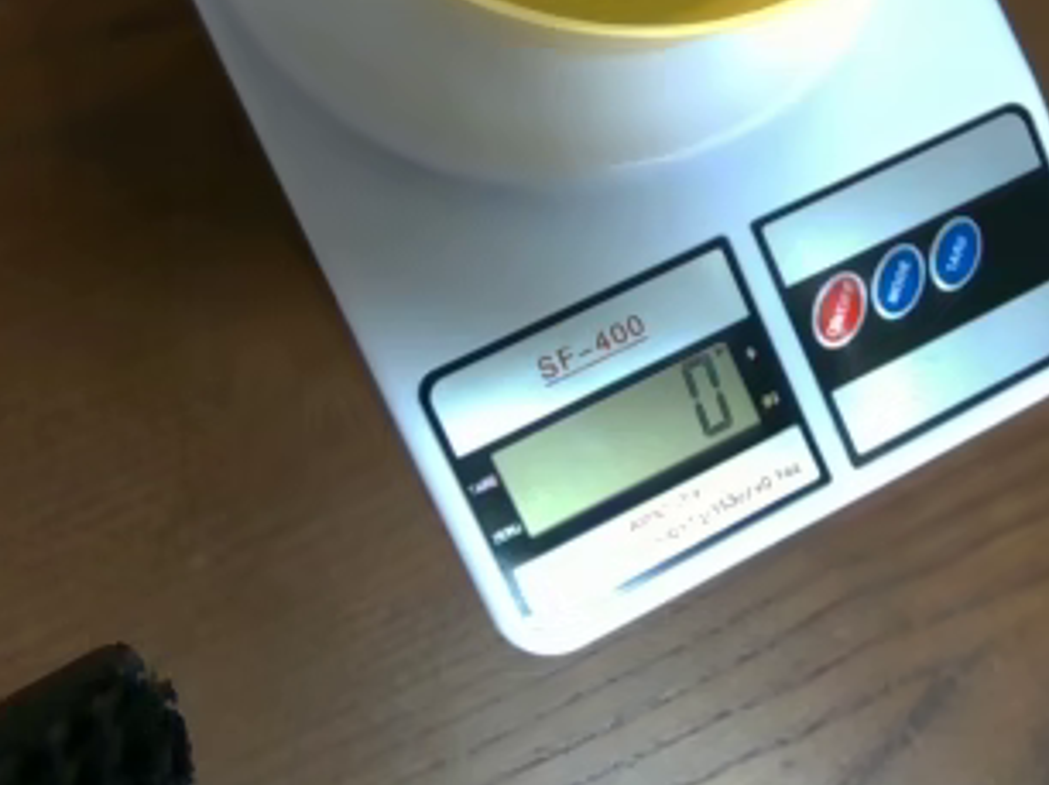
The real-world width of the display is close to 0.018 m.
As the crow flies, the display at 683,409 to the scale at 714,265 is 0.029 m.
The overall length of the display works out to 0.051 m.
